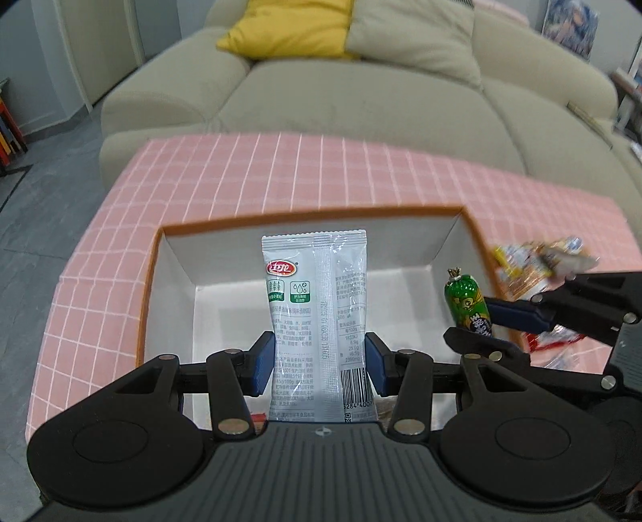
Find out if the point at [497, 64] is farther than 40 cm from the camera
Yes
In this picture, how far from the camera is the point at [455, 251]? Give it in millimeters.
292 mm
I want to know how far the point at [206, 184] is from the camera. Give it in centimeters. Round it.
42 cm
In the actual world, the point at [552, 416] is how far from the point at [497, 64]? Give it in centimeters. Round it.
127 cm
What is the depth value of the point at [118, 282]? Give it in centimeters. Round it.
32 cm
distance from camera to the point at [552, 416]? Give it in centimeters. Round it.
5 cm
